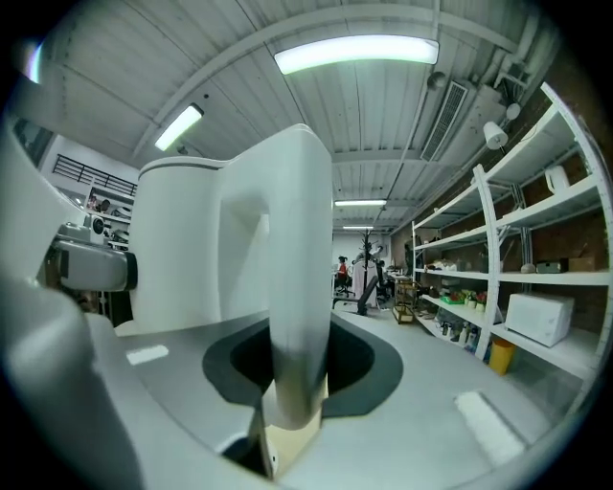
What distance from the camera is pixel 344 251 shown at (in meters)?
4.827

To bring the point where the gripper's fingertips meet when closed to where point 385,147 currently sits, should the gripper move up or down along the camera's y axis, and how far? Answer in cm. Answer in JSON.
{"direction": "up", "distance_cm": 156.0}

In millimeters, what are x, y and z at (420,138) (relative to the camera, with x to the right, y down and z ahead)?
(1679, -1531, 1542)

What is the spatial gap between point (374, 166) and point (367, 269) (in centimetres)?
194.4

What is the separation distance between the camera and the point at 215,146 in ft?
6.739

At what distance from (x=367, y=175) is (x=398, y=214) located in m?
2.195

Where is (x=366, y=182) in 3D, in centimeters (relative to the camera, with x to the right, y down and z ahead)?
(134.1, -135.1, 303.3)

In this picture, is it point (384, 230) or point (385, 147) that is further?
point (384, 230)

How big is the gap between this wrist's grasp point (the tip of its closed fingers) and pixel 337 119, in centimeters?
226.2

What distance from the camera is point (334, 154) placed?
7.279 ft

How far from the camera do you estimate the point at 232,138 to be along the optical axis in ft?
6.282

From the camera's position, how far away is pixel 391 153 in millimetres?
1914

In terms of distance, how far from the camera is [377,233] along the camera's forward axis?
15.069 feet

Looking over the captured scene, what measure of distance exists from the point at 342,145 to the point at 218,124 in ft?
6.352

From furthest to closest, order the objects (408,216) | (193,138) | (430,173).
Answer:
(408,216), (430,173), (193,138)

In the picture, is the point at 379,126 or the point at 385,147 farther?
the point at 385,147

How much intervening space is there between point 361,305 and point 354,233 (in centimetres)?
372.1

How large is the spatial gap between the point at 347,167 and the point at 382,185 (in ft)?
3.576

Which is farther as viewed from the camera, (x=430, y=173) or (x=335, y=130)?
(x=430, y=173)

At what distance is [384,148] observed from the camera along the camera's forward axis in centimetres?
194.5

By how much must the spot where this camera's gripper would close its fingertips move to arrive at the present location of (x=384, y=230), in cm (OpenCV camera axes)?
(258.7, -43.6, 440.4)

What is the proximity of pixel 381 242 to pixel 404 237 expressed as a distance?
0.773 meters

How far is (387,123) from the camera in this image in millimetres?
1481

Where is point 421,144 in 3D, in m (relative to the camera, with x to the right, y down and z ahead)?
(1.787, -1.511, 1.661)

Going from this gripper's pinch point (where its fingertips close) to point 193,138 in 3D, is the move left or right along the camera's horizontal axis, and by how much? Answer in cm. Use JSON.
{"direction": "left", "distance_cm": 190.8}

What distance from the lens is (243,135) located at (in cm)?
187.8

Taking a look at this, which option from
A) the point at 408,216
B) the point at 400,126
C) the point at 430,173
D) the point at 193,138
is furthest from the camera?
the point at 408,216
